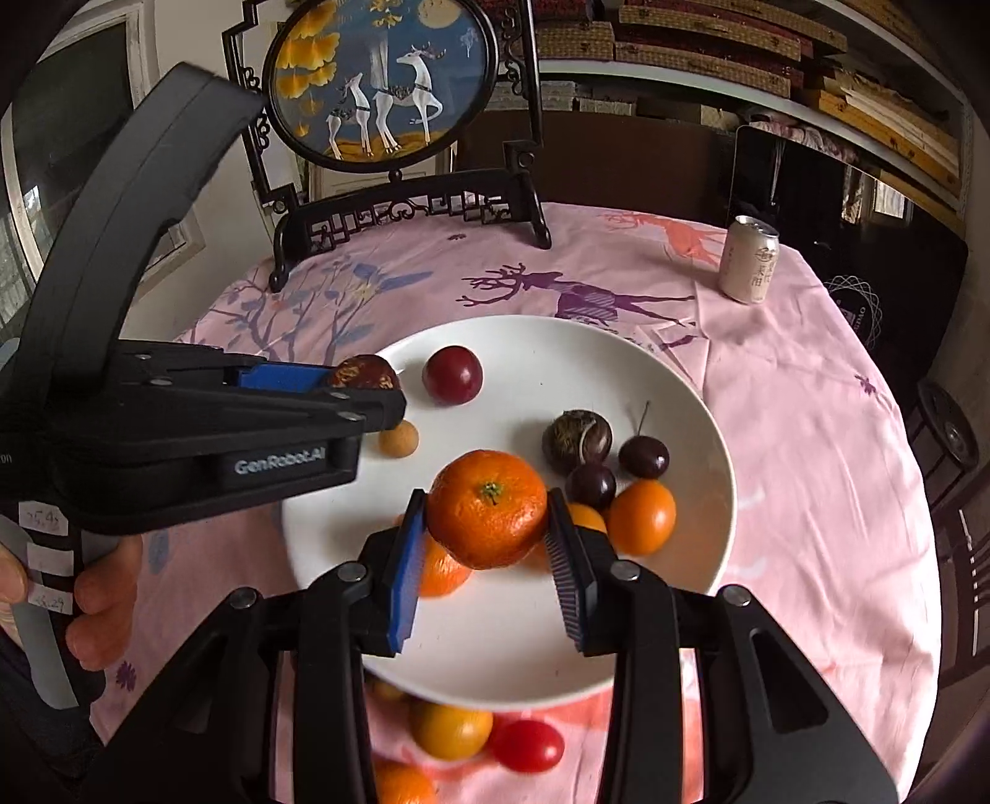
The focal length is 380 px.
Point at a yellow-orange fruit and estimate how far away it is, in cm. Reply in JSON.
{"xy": [450, 730], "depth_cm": 11.1}
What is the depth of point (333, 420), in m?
0.090
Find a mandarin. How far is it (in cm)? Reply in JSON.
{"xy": [487, 517], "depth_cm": 10.3}
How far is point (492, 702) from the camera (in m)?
0.116
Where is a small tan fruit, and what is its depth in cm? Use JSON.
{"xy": [398, 441], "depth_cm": 22.4}
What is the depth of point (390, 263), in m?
0.445
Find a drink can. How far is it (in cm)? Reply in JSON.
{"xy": [750, 260], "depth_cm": 31.2}
